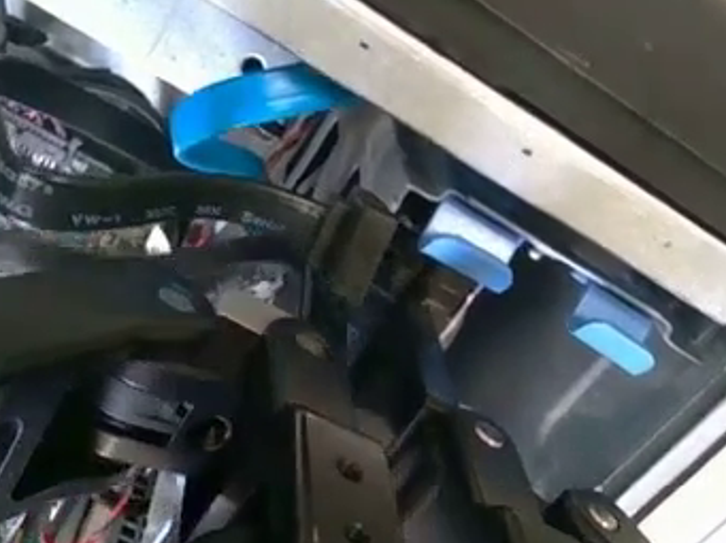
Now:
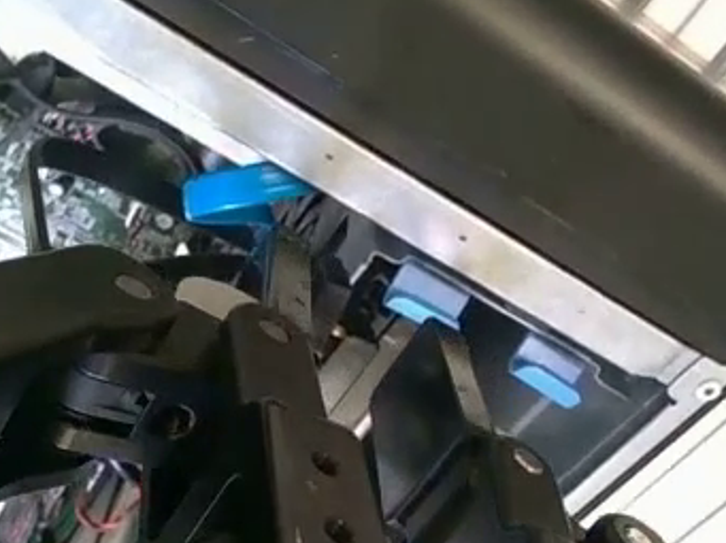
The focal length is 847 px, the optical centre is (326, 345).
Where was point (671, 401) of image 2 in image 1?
out of view
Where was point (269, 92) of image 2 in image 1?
out of view
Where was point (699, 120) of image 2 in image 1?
out of view
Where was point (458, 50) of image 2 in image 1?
out of view
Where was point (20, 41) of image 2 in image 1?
out of view
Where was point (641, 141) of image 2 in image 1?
out of view
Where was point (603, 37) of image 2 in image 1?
out of view
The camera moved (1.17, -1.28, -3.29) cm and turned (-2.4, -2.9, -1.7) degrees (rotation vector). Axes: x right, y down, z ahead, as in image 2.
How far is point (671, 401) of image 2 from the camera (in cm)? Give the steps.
Match in image 1: out of view, so can't triangulate
Depth: about 17.4 cm
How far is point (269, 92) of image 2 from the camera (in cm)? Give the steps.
Match in image 1: out of view, so can't triangulate
Depth: about 14.0 cm
